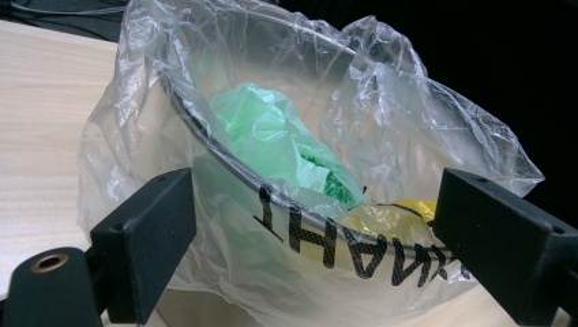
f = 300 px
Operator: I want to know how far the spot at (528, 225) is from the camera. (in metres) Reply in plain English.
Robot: The estimated depth of the spot at (528, 225) from the camera is 0.068 metres.
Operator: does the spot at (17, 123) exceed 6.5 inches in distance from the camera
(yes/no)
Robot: Yes
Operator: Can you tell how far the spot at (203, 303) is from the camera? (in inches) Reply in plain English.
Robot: Seen from the camera, the spot at (203, 303) lies at a depth of 7.9 inches.
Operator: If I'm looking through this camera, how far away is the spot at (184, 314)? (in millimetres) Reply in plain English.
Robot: The camera is separated from the spot at (184, 314) by 192 millimetres.
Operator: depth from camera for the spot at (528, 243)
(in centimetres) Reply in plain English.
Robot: The distance from the camera to the spot at (528, 243) is 6.8 centimetres.
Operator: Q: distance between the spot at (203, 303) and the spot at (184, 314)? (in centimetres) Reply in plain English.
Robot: The direct distance between the spot at (203, 303) and the spot at (184, 314) works out to 1.4 centimetres.
